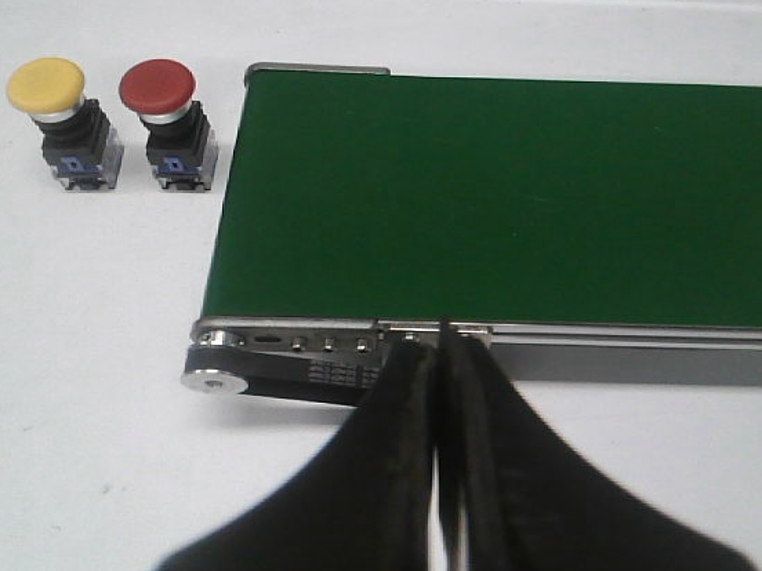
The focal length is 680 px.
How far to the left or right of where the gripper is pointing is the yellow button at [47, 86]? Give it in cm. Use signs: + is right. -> -19.6
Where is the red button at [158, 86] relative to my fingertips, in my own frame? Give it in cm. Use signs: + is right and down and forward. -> -14.1, -1.7, +26.9
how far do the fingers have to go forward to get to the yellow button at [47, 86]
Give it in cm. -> 26.6
